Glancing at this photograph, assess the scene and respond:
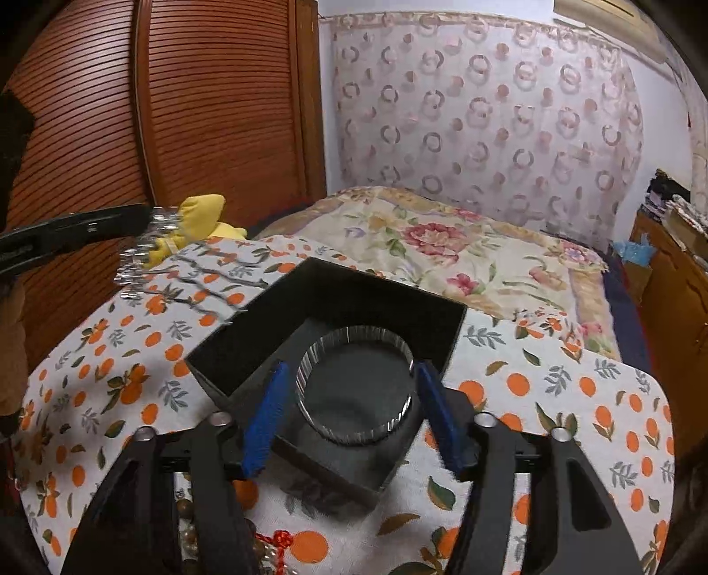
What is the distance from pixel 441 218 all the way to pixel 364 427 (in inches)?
44.13

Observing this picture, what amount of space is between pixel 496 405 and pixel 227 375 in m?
0.189

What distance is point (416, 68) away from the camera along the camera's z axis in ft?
4.388

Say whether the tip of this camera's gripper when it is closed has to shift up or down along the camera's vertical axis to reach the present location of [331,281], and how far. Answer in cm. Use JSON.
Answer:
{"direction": "up", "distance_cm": 5.0}

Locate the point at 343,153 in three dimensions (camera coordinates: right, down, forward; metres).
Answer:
(-0.079, -1.193, 2.017)

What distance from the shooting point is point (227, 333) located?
0.520 ft

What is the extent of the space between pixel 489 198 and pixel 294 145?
1.354 metres

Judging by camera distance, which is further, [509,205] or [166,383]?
[509,205]

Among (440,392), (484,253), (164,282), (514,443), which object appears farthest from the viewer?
(484,253)

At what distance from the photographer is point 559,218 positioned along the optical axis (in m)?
1.430

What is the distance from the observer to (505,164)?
146.0cm

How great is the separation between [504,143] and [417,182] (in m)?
0.722

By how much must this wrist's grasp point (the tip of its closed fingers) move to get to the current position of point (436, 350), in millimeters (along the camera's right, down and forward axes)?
(58, 0, 56)

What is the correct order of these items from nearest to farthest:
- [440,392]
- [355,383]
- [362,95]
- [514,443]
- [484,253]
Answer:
[514,443] → [440,392] → [355,383] → [484,253] → [362,95]

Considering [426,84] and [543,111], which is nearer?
[543,111]

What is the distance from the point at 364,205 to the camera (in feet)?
3.732

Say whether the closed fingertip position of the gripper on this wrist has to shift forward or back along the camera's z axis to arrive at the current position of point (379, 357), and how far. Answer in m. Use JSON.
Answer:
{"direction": "forward", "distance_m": 0.072}

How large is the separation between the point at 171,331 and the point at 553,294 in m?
0.936

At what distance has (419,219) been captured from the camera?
1122 mm

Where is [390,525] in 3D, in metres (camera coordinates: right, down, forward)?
(0.021, 0.124, 0.109)

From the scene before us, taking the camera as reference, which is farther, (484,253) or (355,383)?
(484,253)

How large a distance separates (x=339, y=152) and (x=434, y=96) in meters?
0.917

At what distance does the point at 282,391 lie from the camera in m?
0.104

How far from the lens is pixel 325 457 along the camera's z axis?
0.468 ft

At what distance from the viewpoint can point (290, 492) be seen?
0.126 m

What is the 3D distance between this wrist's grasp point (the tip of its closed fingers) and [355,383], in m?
0.058

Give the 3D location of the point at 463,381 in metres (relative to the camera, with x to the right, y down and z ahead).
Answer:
(0.082, 0.061, 0.183)
